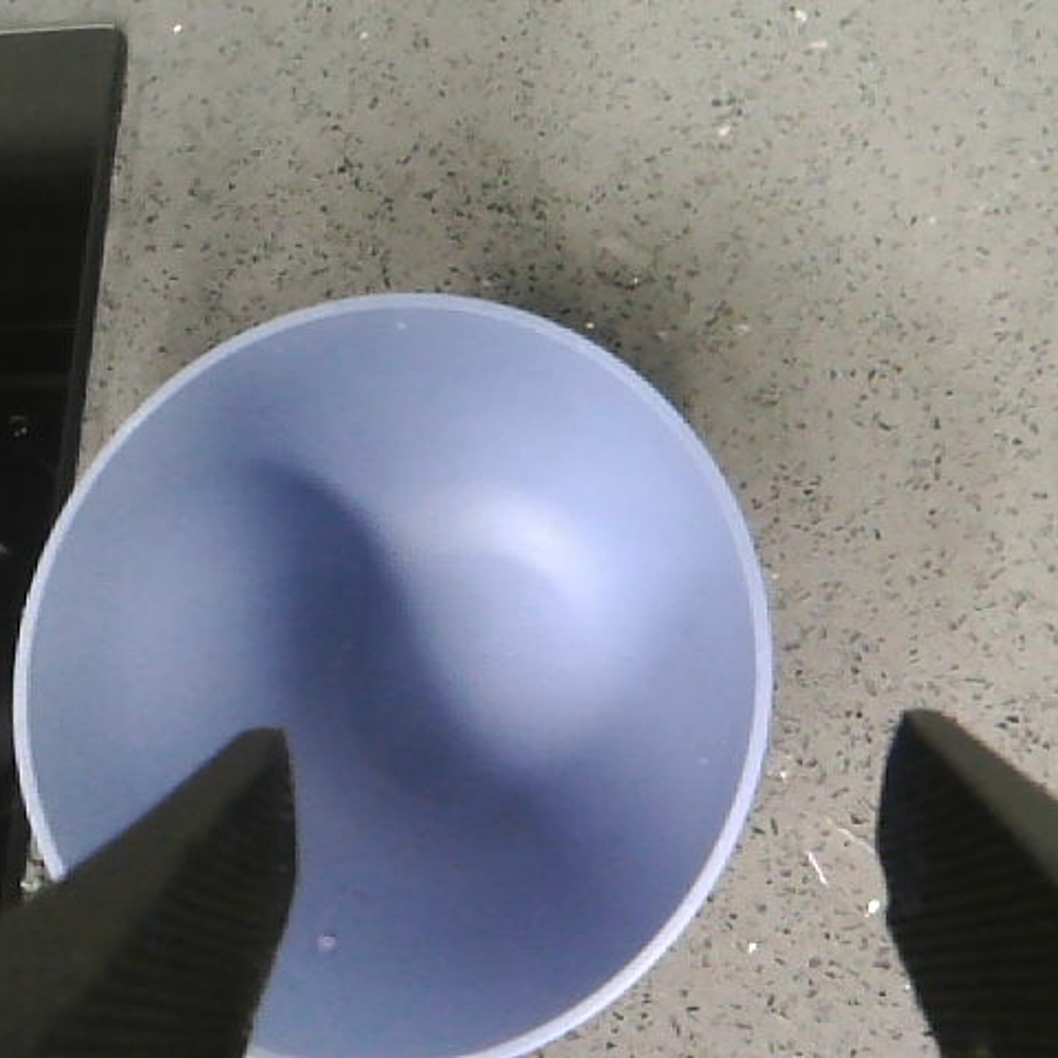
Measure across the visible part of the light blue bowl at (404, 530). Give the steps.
True size ≈ 15.1 cm
Edges: (123, 427), (685, 923)
Size in the image = √((685 − 123)² + (923 − 427)²) = 750 px
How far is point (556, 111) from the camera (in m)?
0.315
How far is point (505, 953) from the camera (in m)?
0.216
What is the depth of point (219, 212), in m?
0.321
